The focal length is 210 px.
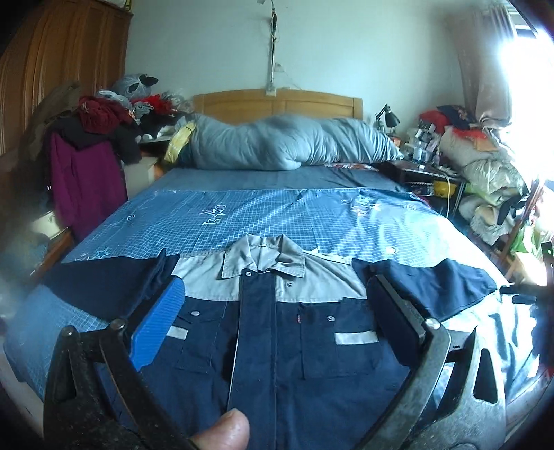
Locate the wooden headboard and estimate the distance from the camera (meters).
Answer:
[277,104], 1.480 meters

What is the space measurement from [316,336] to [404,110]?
2058mm

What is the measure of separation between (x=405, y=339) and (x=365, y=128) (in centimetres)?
139.4

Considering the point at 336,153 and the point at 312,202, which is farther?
the point at 336,153

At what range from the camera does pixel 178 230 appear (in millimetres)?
580

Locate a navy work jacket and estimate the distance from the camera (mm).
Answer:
[277,346], 260 mm

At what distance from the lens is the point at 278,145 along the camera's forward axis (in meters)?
1.050

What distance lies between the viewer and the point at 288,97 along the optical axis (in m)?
1.457

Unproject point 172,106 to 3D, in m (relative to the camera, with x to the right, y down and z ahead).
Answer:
(-0.789, -0.945, 1.347)

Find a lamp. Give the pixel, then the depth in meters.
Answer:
(388, 116), 1.274 meters

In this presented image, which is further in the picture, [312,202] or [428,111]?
[428,111]

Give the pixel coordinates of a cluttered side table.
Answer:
(426, 166)

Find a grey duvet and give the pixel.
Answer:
(287, 145)

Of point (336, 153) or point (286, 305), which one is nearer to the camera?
point (286, 305)

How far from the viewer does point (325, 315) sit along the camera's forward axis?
307mm

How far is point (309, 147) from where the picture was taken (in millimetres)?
1117

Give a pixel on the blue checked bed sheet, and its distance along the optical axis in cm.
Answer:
(263,222), 63.7 cm

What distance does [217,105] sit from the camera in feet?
4.840

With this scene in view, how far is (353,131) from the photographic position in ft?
3.777

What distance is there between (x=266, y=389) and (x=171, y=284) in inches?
7.77

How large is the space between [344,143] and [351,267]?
96.5 centimetres

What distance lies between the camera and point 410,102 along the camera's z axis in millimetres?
1426

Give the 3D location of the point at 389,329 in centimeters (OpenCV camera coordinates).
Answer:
(5.5, 4.8, 8.1)
